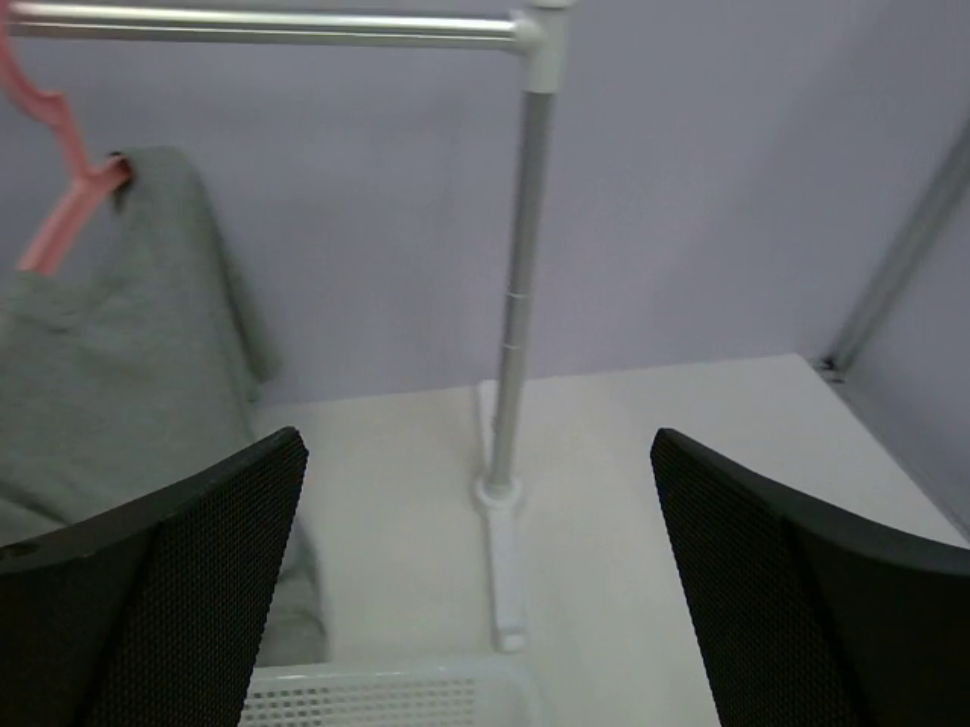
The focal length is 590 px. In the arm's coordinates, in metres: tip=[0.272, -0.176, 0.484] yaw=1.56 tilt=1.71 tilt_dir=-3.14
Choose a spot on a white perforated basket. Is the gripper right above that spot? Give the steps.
White perforated basket: pixel (482, 689)
Where the gripper would land: below the picture
Error right in the picture ≈ 0.025 m
Error up in the picture ≈ 0.084 m
Picture right, in the arm's axes = (cos(yaw), sin(yaw)) = (cos(1.56), sin(1.56)) = (0.011, 1.000)
Picture up, in the arm's axes = (-sin(yaw), cos(yaw)) = (-1.000, 0.011)
Move = error right × picture right + error up × picture up = 0.025 × (0.011, 1.000) + 0.084 × (-1.000, 0.011) = (-0.084, 0.026) m
Target = tip + move = (0.272, -0.176) + (-0.084, 0.026) = (0.188, -0.150) m
Length of the move = √((-0.084)² + 0.026²) = 0.088 m
Lined up (within 0.02 m)? 0.088 ≥ 0.02, so no
